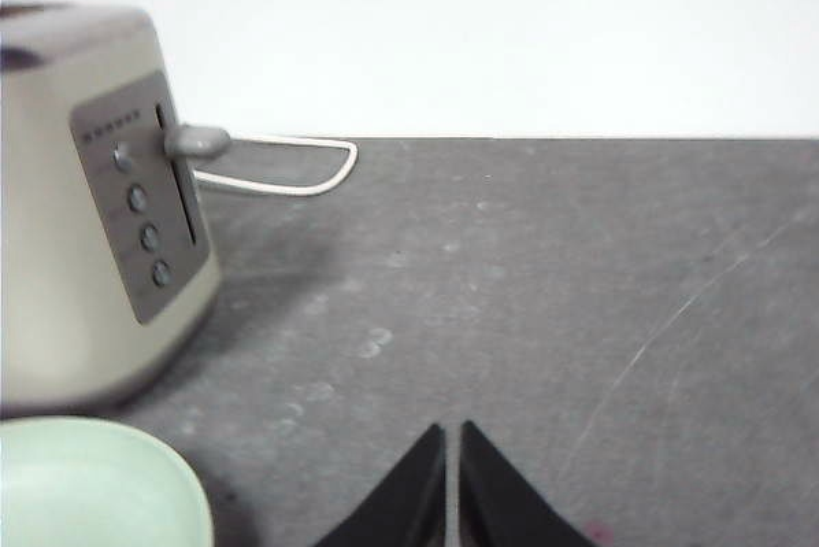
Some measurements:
left-right and up-down from the gripper's centerline to the plate located at 82,528 - left 15.5 cm and down 11.4 cm
lateral correction for the grey lever located at 199,139 - left 13.0 cm
Image up/down needed from the gripper axis for the grey lever located at 199,139 - up
